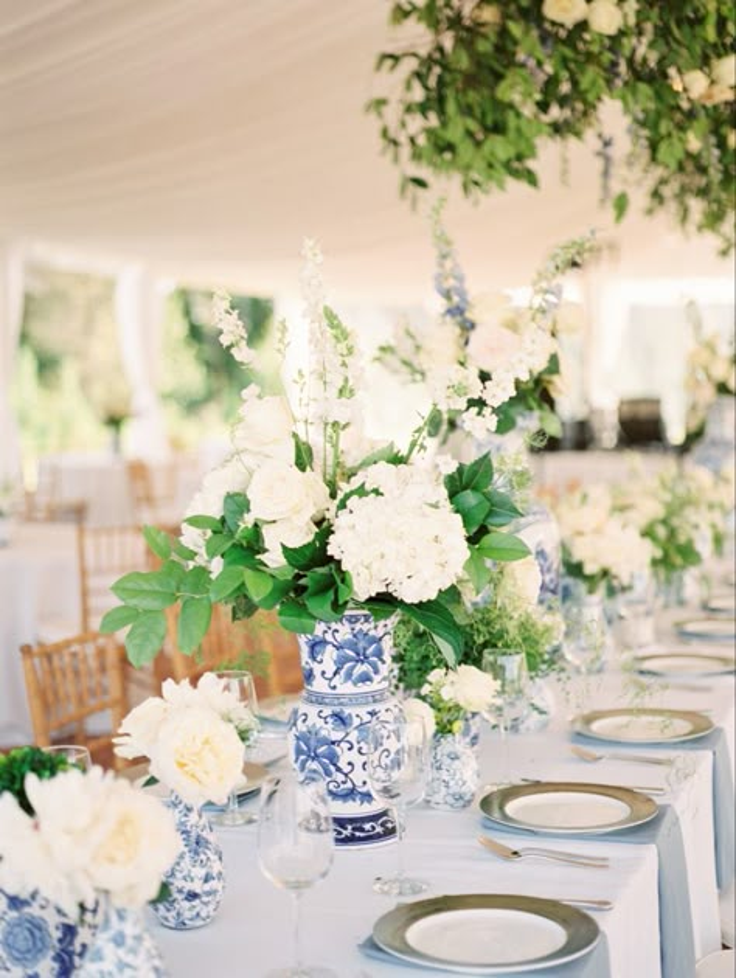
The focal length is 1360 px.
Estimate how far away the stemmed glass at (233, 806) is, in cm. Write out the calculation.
Opposite edges: (237, 669), (236, 826)
Actual span: about 22.8 cm
Span in the image = sqrt((237 - 236)^2 + (826 - 669)^2) = 157 px
Distance from the camera = focal length * actual span / span in the image = 1360 * 22.8 / 157 = 197.5 cm
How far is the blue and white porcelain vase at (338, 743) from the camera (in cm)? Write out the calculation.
Opposite edges: (346, 614), (352, 847)
Actual span: about 32.4 cm
Span in the image = sqrt((352 - 346)^2 + (847 - 614)^2) = 233 px
Distance from the camera = focal length * actual span / span in the image = 1360 * 32.4 / 233 = 189.1 cm
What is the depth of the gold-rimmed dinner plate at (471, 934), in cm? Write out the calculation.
Opposite edges: (370, 934), (600, 934)
Actual span: about 25.9 cm
Span in the image = 600 - 370 = 230 px
Distance from the camera = focal length * actual span / span in the image = 1360 * 25.9 / 230 = 153.1 cm
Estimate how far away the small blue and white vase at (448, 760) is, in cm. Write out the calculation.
Opposite edges: (467, 722), (466, 808)
Actual span: about 12.7 cm
Span in the image = sqrt((467 - 466)^2 + (808 - 722)^2) = 86 px
Distance from the camera = focal length * actual span / span in the image = 1360 * 12.7 / 86 = 200.8 cm
